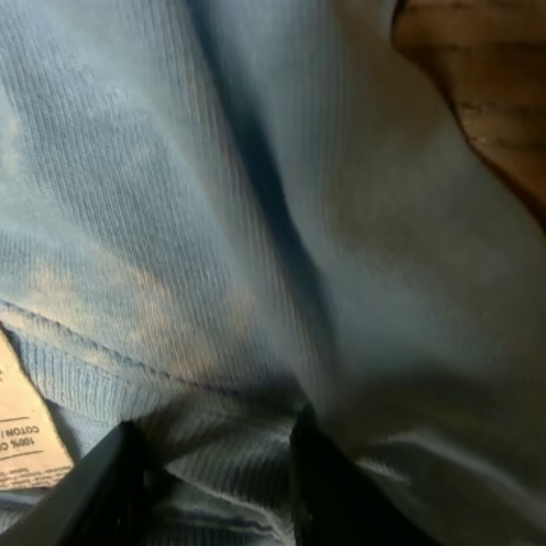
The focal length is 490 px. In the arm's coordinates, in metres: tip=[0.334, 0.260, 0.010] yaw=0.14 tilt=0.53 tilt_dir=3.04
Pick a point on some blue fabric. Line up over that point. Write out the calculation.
Blue fabric: pixel (173, 179)
Where the gripper would land: (212, 451)
Gap right in the image ≈ -0.007 m
Gap up in the image ≈ 0.052 m
Image right, in the arm's axes = (cos(yaw), sin(yaw)) = (cos(0.14), sin(0.14)) = (0.990, 0.140)
Image up, in the arm's axes = (-sin(yaw), cos(yaw)) = (-0.140, 0.990)
Move = gap right × image right + gap up × image up = -0.007 × (0.990, 0.140) + 0.052 × (-0.140, 0.990) = (-0.014, 0.050) m
Target = tip + move = (0.334, 0.260) + (-0.014, 0.050) = (0.320, 0.310) m
Length of the move = √((-0.014)² + 0.050²) = 0.052 m
Already lined up (within 0.02 m)? 0.052 ≥ 0.02, so no
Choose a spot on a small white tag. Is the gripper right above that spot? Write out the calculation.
Small white tag: pixel (3, 452)
Where the gripper would land: (212, 451)
Gap right in the image ≈ -0.046 m
Gap up in the image ≈ -0.009 m
Image right, in the arm's axes = (cos(yaw), sin(yaw)) = (cos(0.14), sin(0.14)) = (0.990, 0.140)
Image up, in the arm's axes = (-sin(yaw), cos(yaw)) = (-0.140, 0.990)
Move = gap right × image right + gap up × image up = -0.046 × (0.990, 0.140) + (-0.009) × (-0.140, 0.990) = (-0.044, -0.015) m
Target = tip + move = (0.334, 0.260) + (-0.044, -0.015) = (0.290, 0.245) m
Length of the move = √((-0.044)² + (-0.015)²) = 0.046 m
Lined up (within 0.02 m)? 0.046 ≥ 0.02, so no
